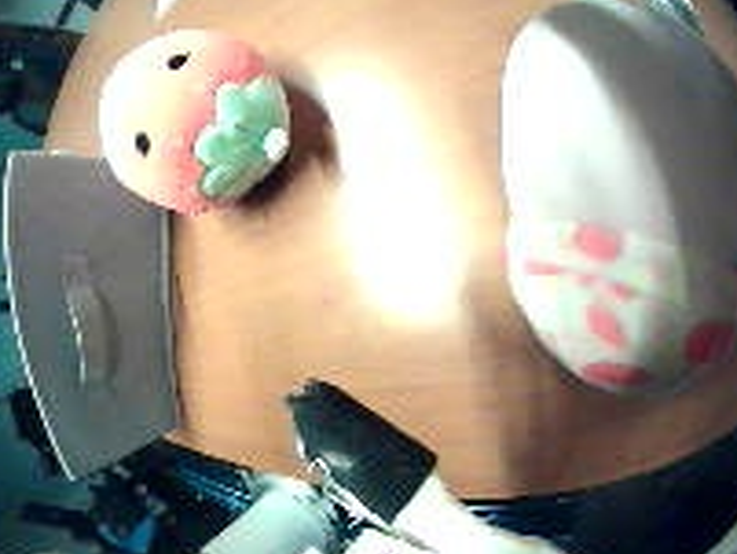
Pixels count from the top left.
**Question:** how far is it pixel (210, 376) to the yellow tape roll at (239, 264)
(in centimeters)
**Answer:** I'd need a view that shows the yellow tape roll, and this one doesn't.

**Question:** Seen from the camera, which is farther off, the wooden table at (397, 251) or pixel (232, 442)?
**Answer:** Looking at the wooden table at (397, 251) and pixel (232, 442), the one further back is pixel (232, 442).

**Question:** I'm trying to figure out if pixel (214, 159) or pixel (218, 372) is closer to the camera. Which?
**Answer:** Looking at pixel (214, 159) and pixel (218, 372), what sits nearer the lens is pixel (214, 159).

